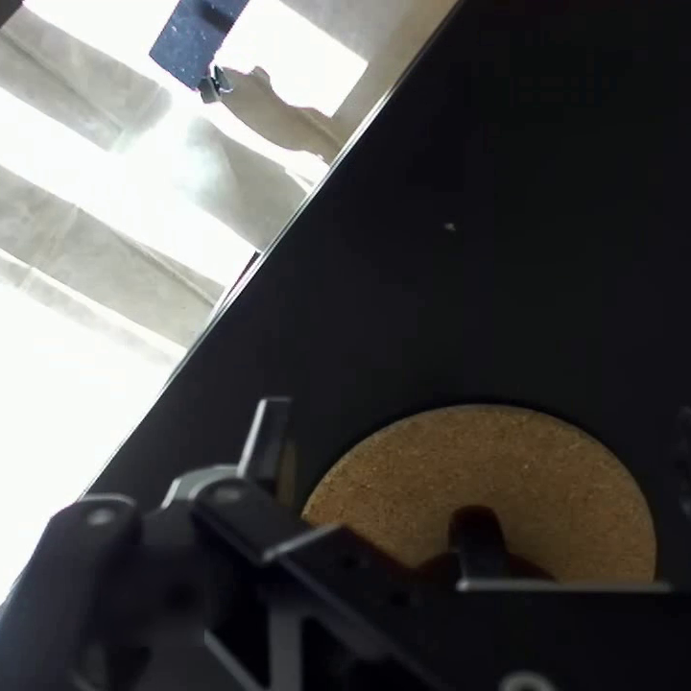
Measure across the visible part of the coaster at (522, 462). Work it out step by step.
Real size ≈ 15.8 cm
Edges: (312, 492), (643, 494)
Size in the image = √((643 − 312)² + (494 − 492)²) = 331 px
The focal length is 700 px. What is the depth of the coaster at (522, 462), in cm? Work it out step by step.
Depth = focal length × real size ÷ size in the image = 700 × 15.8 ÷ 331 = 33.4 cm
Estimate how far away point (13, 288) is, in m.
1.09
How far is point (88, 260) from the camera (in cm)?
108.0
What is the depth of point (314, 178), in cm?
103.7
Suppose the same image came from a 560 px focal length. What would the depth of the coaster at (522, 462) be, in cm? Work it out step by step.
Depth = focal length × real size ÷ size in the image = 560 × 15.8 ÷ 331 = 26.7 cm
